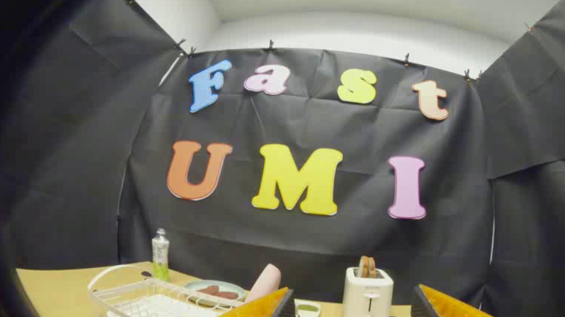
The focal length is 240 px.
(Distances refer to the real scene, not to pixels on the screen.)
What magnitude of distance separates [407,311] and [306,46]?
1.547m

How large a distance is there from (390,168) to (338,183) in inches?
9.27

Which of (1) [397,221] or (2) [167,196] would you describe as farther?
(2) [167,196]

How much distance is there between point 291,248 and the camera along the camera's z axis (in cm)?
85.8

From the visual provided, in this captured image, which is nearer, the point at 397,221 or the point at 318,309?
the point at 318,309

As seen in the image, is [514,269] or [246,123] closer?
[514,269]

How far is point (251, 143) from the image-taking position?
1.066 m

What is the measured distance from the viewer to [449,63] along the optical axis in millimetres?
1138

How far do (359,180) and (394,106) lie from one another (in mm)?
486

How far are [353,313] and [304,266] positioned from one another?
1.250 feet

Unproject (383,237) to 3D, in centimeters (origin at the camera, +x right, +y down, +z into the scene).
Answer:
(38.0, 34.6, 81.7)

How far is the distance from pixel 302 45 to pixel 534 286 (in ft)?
5.728

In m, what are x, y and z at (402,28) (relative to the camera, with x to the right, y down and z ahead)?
(0.710, -1.098, 1.290)

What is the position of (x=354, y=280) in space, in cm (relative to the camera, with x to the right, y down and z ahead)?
(16.0, 34.0, 49.2)

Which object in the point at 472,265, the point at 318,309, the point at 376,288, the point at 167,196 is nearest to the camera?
the point at 376,288

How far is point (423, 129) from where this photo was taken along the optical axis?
98.3 cm

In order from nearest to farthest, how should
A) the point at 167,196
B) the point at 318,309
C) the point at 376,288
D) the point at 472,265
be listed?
the point at 376,288
the point at 318,309
the point at 472,265
the point at 167,196

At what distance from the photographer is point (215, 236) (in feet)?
3.032

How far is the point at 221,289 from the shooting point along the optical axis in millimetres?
687

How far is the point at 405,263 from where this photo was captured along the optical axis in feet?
2.496

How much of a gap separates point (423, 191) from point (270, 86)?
3.016ft

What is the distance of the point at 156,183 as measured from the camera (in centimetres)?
103.4

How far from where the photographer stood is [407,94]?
1087 mm
